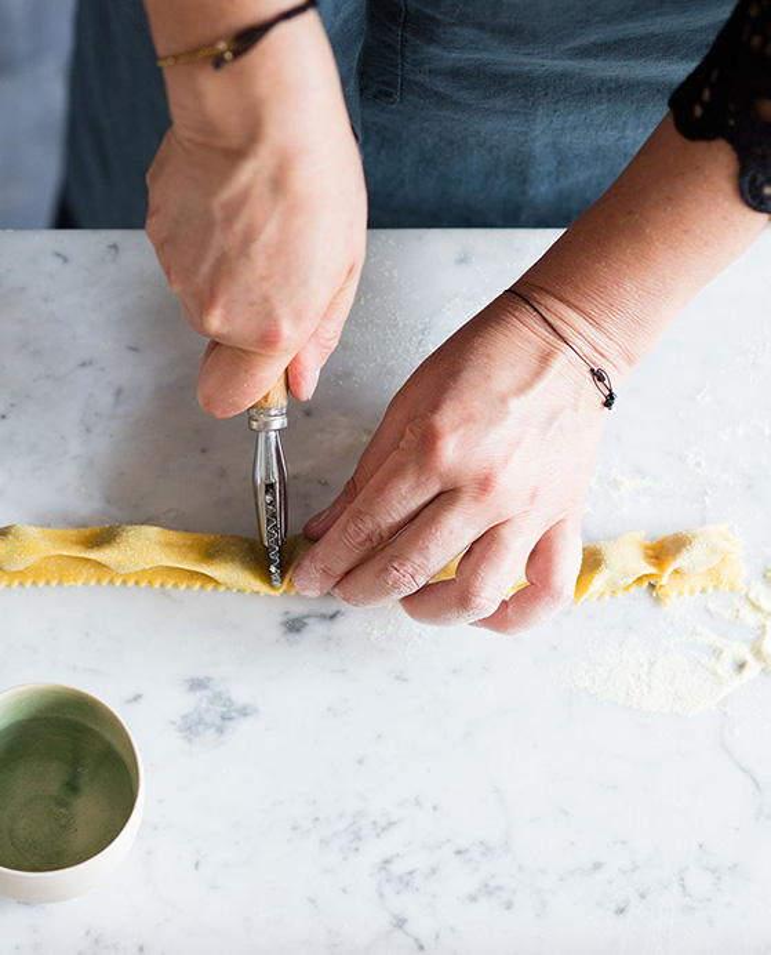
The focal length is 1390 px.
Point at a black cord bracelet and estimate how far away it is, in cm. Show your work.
Location: (595, 371)
Endpoints: (515, 289), (615, 398)
Apparent size = sqrt((615 - 515)^2 + (398 - 289)^2) = 148 px
Actual size: about 6.0 cm
Distance = focal length * actual size / apparent size = 1390 * 6.0 / 148 = 56.4 cm
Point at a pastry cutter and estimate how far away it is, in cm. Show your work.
Location: (272, 474)
Endpoints: (275, 587), (283, 374)
Apparent size = sqrt((283 - 275)^2 + (587 - 374)^2) = 213 px
Actual size: about 8.4 cm
Distance = focal length * actual size / apparent size = 1390 * 8.4 / 213 = 54.8 cm
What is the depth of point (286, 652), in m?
0.566
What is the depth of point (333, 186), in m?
0.464
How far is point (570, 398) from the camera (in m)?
0.558
